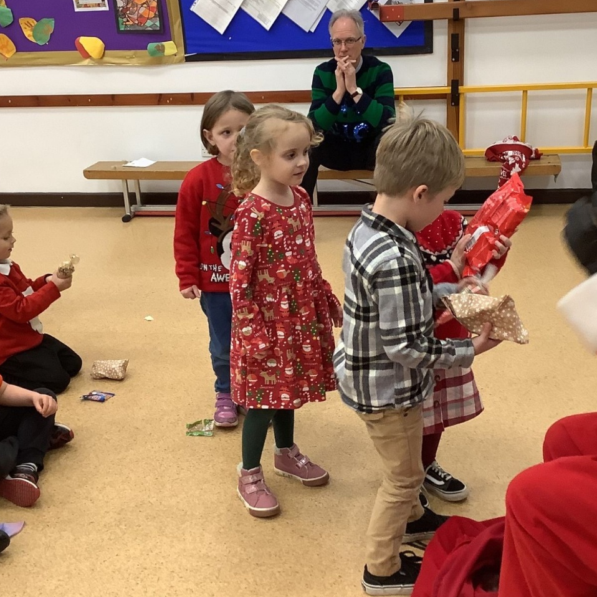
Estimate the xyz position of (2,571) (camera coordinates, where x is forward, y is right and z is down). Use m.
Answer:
(1.88, -0.76, 0.70)

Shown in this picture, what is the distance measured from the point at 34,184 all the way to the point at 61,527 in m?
3.57

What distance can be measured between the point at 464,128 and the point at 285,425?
2828 mm

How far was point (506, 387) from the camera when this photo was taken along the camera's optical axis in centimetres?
257

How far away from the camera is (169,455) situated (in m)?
2.33

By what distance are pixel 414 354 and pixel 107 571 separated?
101 cm

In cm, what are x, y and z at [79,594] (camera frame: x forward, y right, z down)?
(179, -53, 72)

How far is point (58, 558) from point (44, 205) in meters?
3.66

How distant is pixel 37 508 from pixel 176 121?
3.13m

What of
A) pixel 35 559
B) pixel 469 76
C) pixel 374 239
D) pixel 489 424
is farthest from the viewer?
pixel 469 76

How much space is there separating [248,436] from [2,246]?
118 cm

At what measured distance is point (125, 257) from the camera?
13.5ft

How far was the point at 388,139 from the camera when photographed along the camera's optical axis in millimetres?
1482

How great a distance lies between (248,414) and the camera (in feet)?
6.54

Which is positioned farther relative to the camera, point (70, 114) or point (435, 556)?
point (70, 114)

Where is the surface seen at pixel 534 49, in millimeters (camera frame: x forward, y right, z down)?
(4139, 1357, -1433)

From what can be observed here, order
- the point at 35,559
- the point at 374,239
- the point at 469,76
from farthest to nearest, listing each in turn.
the point at 469,76, the point at 35,559, the point at 374,239

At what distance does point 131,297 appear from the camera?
11.7ft

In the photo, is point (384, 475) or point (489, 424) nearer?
point (384, 475)

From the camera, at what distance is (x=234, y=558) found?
188 cm

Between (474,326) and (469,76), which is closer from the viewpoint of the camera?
(474,326)

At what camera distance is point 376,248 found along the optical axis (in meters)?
1.45

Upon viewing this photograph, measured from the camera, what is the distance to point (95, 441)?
243 centimetres
